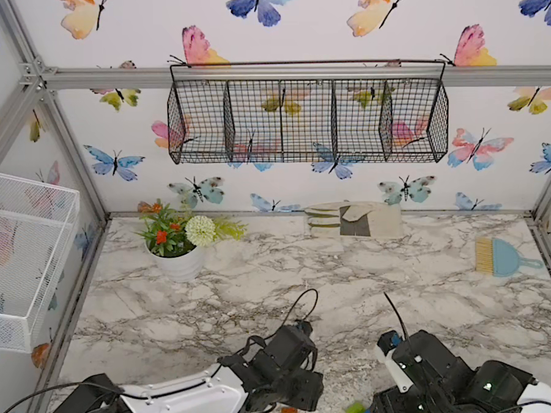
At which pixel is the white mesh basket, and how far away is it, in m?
(3, 253), 0.894 m
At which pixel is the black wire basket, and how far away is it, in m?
(232, 111), 0.994 m
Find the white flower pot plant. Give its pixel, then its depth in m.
(175, 239), 0.987 m
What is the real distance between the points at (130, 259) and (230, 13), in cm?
61.5
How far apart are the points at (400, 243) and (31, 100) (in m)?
0.886
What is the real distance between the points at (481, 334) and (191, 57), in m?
0.850
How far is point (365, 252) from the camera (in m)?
1.160
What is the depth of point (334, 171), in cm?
117.9
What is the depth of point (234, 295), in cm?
107.1
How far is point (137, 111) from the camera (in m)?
1.032
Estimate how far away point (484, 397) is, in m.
0.548
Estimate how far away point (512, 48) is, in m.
0.934
